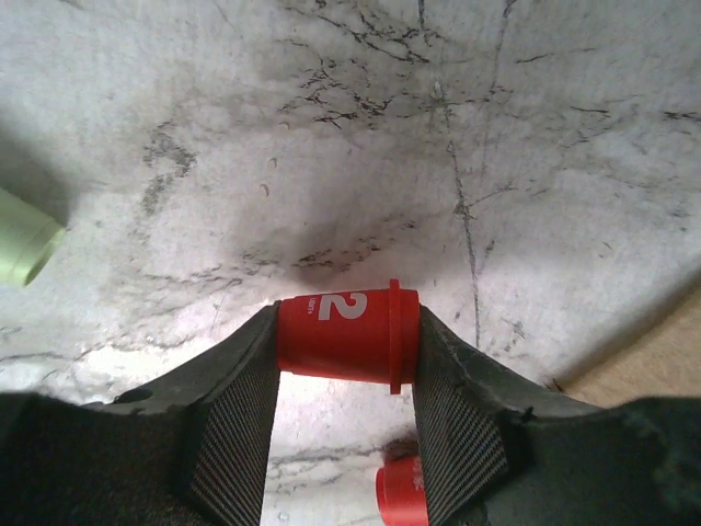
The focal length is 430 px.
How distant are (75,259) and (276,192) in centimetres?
8.0

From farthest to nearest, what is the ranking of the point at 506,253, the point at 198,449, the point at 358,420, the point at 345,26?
the point at 358,420
the point at 506,253
the point at 345,26
the point at 198,449

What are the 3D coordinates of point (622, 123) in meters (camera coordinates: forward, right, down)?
(0.145, 0.092, -0.049)

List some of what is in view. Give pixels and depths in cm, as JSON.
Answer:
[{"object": "red coffee capsule", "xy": [348, 334], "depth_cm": 12.7}]

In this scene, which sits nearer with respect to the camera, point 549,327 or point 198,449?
point 198,449

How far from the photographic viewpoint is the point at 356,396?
183 mm

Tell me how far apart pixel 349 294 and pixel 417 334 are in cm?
2.5

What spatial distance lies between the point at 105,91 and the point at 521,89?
0.136 m

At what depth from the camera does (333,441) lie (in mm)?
191

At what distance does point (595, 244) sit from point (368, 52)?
10.8cm

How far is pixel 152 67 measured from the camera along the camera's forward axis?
0.446 feet

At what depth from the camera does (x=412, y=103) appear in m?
0.142

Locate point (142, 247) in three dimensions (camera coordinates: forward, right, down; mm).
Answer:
(157, -77, -7)

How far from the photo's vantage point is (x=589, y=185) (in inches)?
6.02

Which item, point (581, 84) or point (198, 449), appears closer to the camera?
point (198, 449)

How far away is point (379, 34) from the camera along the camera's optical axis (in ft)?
0.440

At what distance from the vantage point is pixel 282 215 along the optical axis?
15.4cm

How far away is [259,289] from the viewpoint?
0.539 ft
